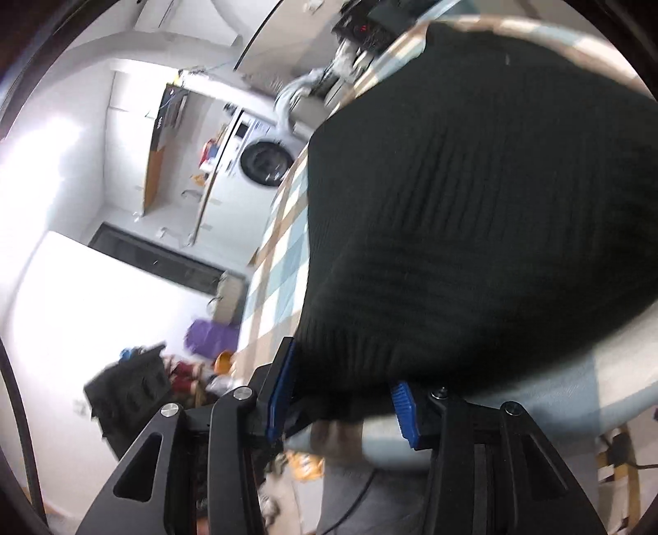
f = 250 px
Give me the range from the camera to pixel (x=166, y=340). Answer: About 1561 millimetres.
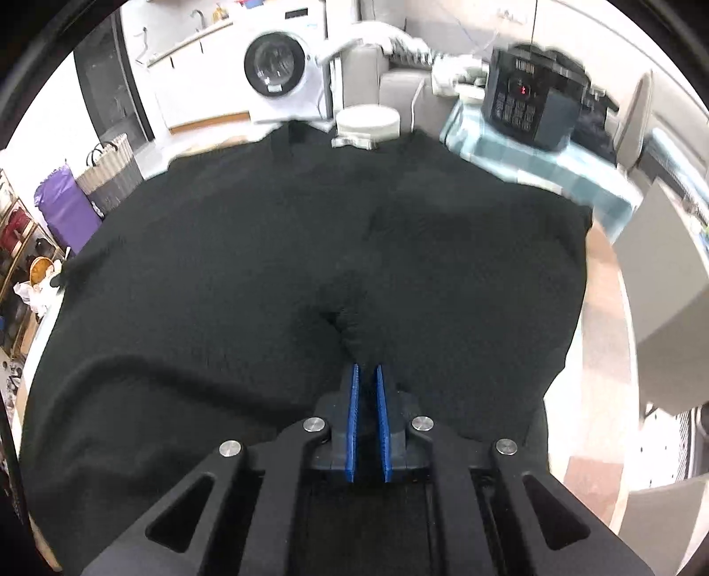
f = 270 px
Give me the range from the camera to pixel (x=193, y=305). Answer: About 170 millimetres.
